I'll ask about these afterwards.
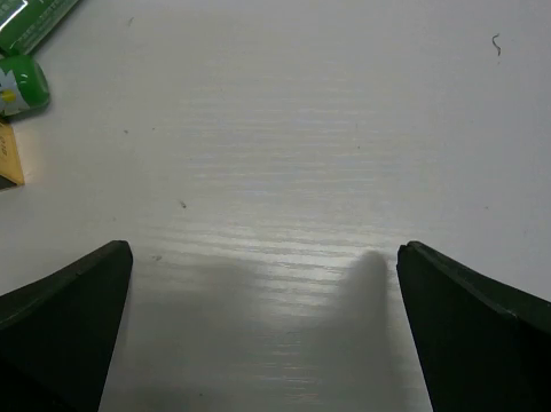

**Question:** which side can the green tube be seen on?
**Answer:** Left

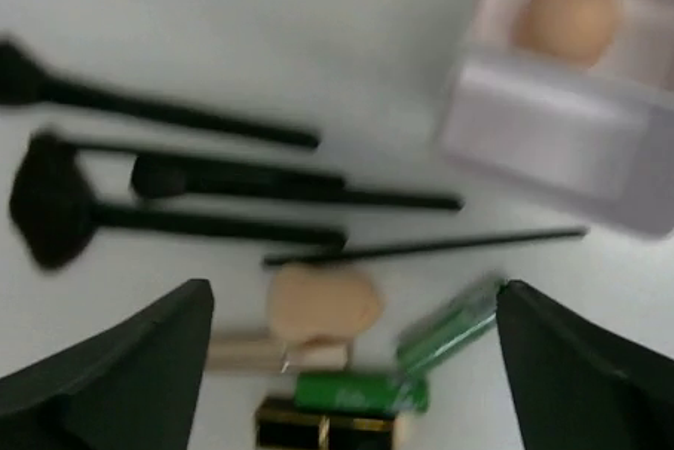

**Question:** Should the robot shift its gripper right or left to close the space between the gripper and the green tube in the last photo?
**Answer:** Right

